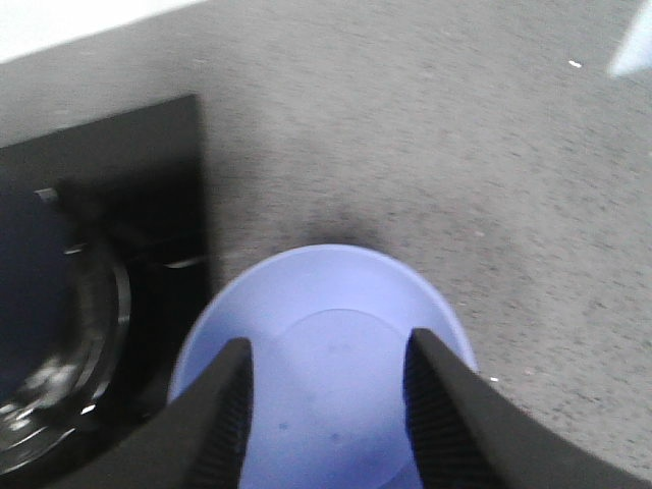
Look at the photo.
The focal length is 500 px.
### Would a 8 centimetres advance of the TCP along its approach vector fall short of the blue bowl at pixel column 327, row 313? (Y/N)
Y

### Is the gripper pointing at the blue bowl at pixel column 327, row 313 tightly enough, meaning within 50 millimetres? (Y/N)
N

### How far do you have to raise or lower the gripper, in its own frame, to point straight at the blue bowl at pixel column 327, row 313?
down: 8.8 centimetres

